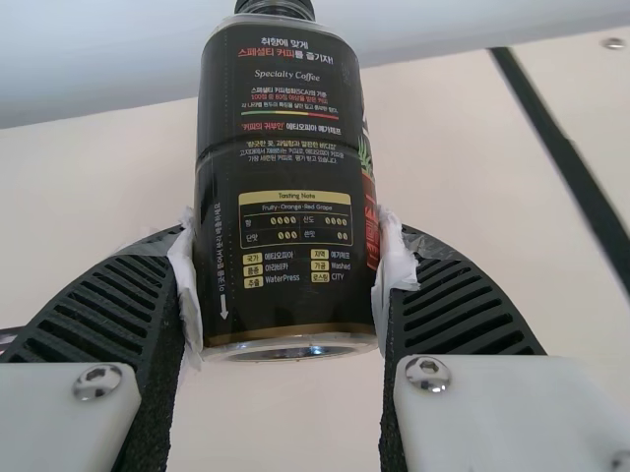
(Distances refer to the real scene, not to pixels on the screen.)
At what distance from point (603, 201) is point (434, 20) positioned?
0.211 m

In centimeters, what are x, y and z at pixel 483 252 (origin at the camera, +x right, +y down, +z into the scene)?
(10.4, 1.0, 23.8)

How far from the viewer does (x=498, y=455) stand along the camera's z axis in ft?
0.169

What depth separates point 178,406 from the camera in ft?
0.697

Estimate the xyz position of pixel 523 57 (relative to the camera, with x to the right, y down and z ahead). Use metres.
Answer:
(0.173, -0.148, 0.318)

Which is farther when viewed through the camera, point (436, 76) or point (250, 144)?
point (436, 76)

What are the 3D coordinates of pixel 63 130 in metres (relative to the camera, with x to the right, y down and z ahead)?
(-0.221, -0.092, 0.335)

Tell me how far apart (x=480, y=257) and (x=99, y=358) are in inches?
8.52

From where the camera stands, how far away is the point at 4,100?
36.6 cm

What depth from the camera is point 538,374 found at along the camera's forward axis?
0.062 meters

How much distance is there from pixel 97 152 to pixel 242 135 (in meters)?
0.270

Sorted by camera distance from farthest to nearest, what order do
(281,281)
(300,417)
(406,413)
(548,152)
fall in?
(548,152) → (300,417) → (281,281) → (406,413)

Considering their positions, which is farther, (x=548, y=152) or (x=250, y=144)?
(x=548, y=152)

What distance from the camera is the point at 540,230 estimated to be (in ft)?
0.789

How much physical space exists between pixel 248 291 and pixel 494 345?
5.5 centimetres

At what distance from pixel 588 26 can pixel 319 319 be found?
1.399 feet

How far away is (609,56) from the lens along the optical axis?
0.307 m

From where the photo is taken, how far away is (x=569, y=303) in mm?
217

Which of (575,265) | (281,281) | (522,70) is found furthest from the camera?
(522,70)

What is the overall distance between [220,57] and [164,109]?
0.827 ft

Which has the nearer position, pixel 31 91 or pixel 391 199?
pixel 391 199

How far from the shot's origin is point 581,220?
0.241 meters

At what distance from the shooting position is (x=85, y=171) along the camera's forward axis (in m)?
0.307
